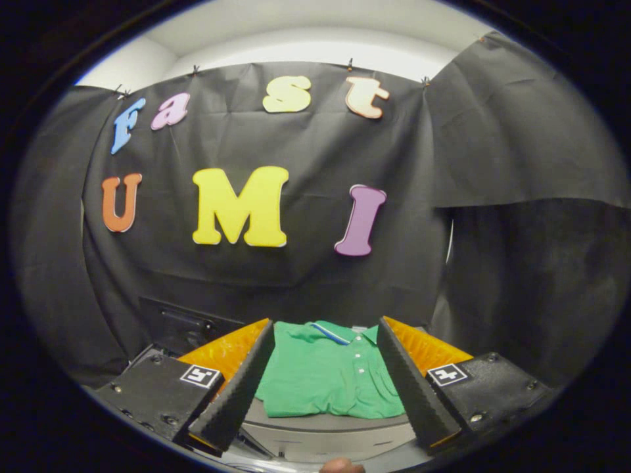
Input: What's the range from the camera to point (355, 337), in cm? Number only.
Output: 36.0
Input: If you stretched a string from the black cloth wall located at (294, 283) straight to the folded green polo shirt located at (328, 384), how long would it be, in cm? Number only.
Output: 54.5
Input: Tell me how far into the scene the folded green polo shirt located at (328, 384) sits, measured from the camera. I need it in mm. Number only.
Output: 246
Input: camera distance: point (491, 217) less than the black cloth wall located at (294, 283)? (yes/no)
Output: Yes.
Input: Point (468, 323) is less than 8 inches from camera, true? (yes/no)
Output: No.
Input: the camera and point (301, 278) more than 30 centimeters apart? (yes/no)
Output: Yes.
